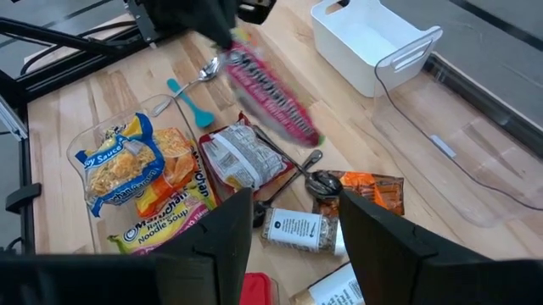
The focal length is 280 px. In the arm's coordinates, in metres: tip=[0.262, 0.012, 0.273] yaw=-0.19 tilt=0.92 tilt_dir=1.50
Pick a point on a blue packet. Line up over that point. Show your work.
Blue packet: pixel (114, 165)
Spot straight below the gripper: (315, 281)
Gap right in the image ≈ -0.241 m
Gap up in the image ≈ 0.129 m
Image right, in the arm's axes = (cos(yaw), sin(yaw)) = (cos(-0.19), sin(-0.19)) = (0.982, -0.189)
Image up, in the arm's axes = (-sin(yaw), cos(yaw)) = (0.189, 0.982)
Move = gap right × image right + gap up × image up = -0.241 × (0.982, -0.189) + 0.129 × (0.189, 0.982) = (-0.212, 0.172) m
Goal = tip + move = (0.262, 0.012) + (-0.212, 0.172) = (0.050, 0.184) m
Length of the move = √((-0.212)² + 0.172²) = 0.273 m
Lined up already (within 0.02 m)? 0.273 ≥ 0.02, so no
